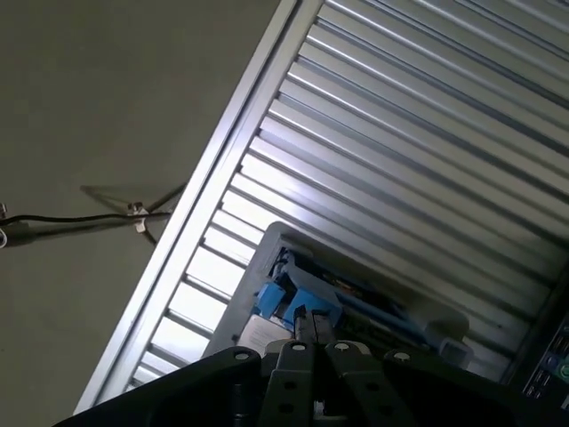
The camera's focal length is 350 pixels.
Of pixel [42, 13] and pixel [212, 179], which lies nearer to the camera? pixel [212, 179]
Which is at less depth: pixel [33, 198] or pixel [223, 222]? pixel [223, 222]
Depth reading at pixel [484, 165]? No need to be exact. 13 in
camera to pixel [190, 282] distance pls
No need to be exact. 14 in
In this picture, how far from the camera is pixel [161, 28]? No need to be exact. 42 in
